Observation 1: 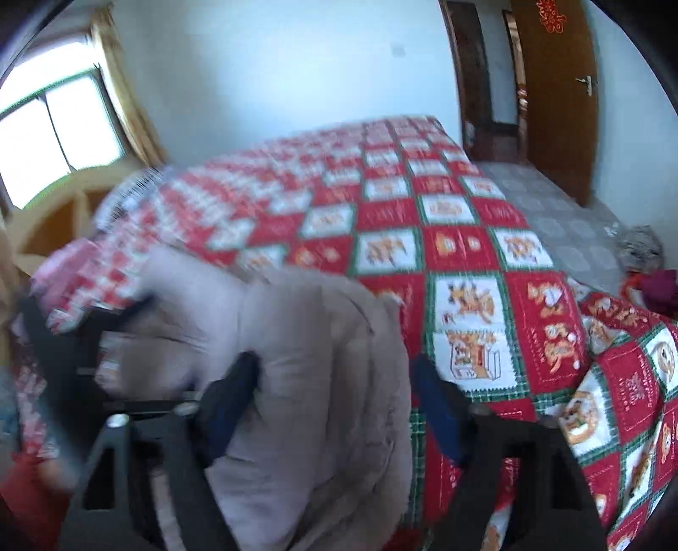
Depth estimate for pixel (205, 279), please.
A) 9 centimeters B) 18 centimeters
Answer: B
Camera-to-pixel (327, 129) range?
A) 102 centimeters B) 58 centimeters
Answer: A
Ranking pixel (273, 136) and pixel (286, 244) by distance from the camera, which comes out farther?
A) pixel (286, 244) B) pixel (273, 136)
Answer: B
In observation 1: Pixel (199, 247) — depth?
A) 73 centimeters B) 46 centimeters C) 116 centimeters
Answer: B
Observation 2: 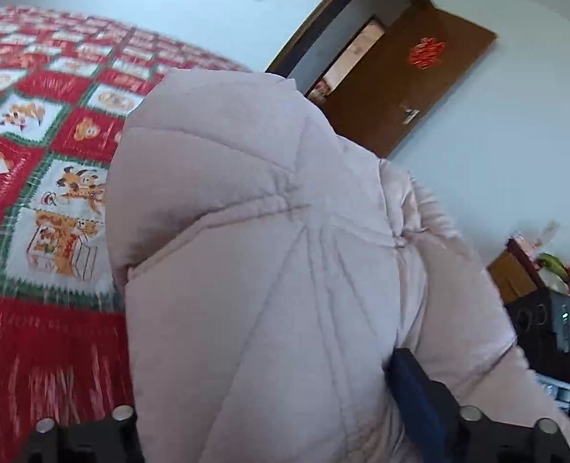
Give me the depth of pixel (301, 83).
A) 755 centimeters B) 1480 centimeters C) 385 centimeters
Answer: C
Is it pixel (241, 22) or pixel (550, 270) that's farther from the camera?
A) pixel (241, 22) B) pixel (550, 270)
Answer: A
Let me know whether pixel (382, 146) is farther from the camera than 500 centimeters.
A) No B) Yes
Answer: A
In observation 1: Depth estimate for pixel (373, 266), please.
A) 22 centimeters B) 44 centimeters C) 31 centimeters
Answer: C
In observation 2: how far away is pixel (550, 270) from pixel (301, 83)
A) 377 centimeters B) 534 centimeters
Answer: A
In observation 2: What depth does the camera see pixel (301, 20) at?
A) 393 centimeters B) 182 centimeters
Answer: B
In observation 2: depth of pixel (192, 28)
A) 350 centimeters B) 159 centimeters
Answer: B
